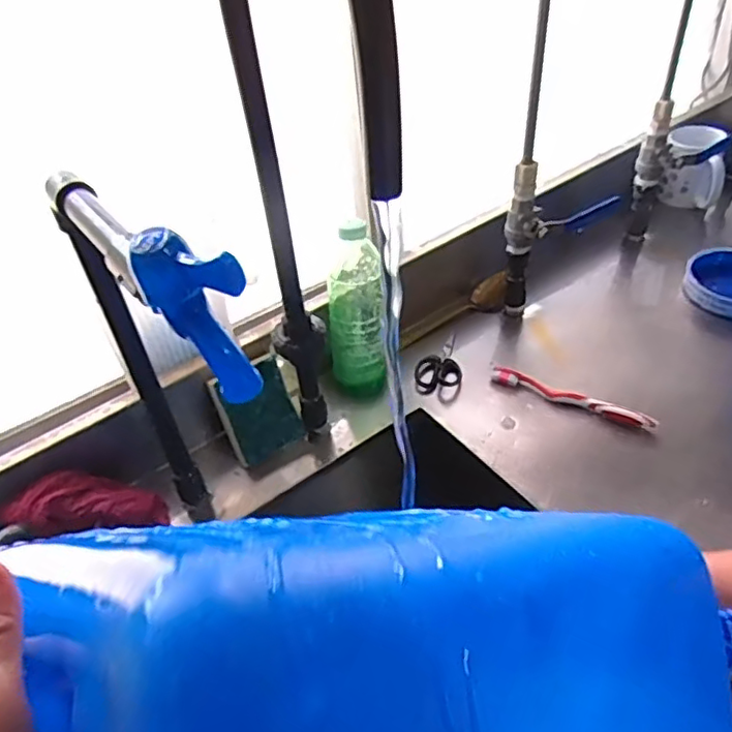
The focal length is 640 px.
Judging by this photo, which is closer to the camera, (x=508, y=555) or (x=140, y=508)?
(x=508, y=555)

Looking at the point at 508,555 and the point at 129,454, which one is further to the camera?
the point at 129,454

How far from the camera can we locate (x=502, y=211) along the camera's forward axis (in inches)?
31.57

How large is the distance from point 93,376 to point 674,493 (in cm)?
65.0

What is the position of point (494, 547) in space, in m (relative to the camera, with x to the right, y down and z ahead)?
(0.059, 0.084, 0.296)

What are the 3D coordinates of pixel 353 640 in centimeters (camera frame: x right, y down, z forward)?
(-0.4, 8.8, 20.7)

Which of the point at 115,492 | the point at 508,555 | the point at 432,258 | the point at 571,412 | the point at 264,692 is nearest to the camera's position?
the point at 264,692

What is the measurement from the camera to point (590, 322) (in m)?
0.82

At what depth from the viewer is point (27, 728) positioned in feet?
0.65

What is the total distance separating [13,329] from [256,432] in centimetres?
29.6

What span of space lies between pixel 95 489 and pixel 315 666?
1.634ft

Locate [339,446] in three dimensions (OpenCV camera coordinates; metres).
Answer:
(-0.029, 0.089, 0.716)

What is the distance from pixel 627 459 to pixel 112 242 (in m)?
0.54

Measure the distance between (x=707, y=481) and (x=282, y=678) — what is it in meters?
0.58

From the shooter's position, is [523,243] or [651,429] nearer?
[651,429]

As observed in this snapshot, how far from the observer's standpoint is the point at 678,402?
0.71 meters

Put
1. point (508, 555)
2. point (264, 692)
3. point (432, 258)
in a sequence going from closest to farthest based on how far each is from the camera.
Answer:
point (264, 692) < point (508, 555) < point (432, 258)

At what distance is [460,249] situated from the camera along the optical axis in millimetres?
828

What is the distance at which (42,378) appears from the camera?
2.434ft

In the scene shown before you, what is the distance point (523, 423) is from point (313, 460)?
9.26 inches

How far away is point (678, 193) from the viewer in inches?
37.70

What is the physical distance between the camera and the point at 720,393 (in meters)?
0.71

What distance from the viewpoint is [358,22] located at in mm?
287
